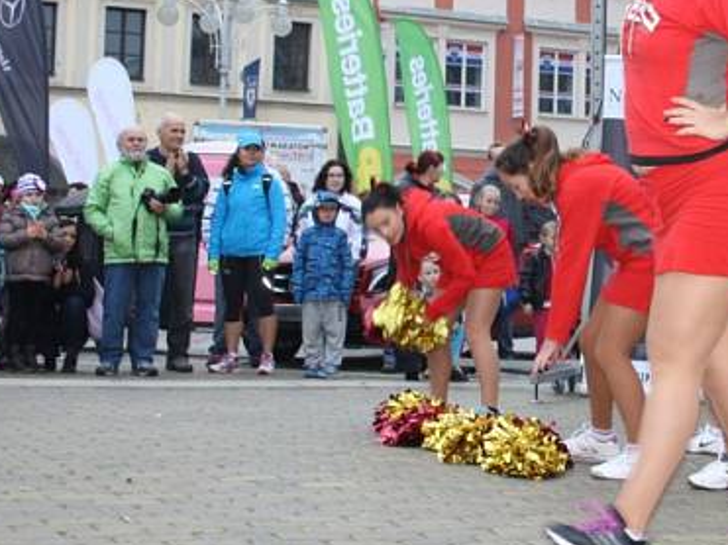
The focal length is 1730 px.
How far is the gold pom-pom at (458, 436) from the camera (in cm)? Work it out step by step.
Edge pixels: (424, 426), (491, 425)
Real span ≈ 31.2 cm
Span in pixels = √((491 - 424)² + (426 - 425)²) = 67 px
Depth = focal length × real span / span in pixels = 1730 × 31.2 / 67 = 805.6 cm
